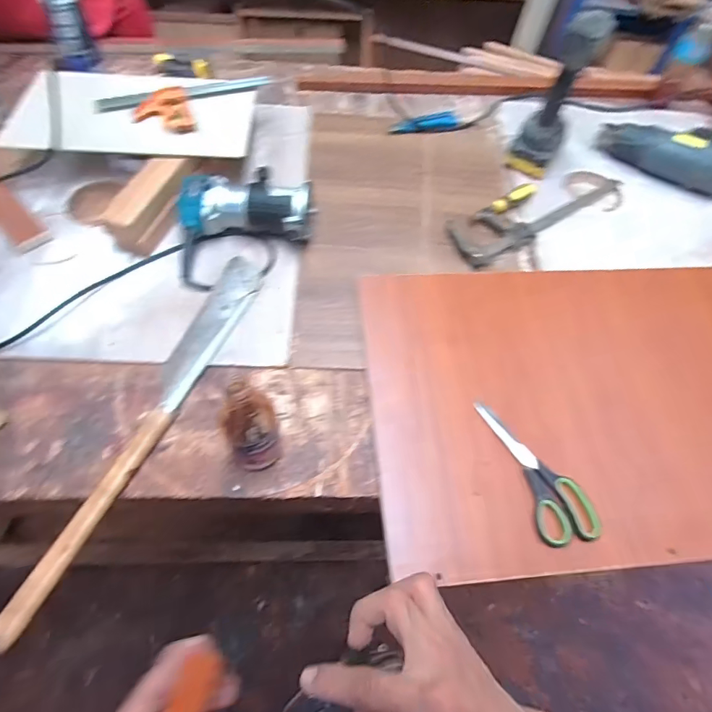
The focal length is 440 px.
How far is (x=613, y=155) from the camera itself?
0.89 m

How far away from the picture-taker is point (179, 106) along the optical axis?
2.492 ft

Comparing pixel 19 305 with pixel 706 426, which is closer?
pixel 706 426

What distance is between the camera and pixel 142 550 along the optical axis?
117.5 centimetres

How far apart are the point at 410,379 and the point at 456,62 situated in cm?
161.7

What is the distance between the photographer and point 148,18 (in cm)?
106.8

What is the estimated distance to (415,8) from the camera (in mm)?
1781

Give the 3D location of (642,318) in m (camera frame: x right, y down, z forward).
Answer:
(0.428, -0.056, 0.654)

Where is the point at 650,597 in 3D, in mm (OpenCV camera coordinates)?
(832, 683, 1238)

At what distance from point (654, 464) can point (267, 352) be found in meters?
0.53

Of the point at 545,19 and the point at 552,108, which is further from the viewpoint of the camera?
the point at 545,19

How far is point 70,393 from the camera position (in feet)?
1.82

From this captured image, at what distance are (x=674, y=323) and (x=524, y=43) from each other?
165.6cm

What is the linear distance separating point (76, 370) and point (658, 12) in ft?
7.27

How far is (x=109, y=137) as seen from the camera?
0.74m

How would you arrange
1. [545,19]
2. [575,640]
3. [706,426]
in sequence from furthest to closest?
[545,19] > [575,640] > [706,426]

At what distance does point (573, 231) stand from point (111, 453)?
810 millimetres

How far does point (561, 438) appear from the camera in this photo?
561 mm

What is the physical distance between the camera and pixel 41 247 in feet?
2.26

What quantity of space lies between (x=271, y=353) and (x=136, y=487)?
0.23m

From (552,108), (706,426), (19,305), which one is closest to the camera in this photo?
(706,426)

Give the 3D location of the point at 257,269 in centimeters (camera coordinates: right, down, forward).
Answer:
(-15.1, -13.3, 67.5)
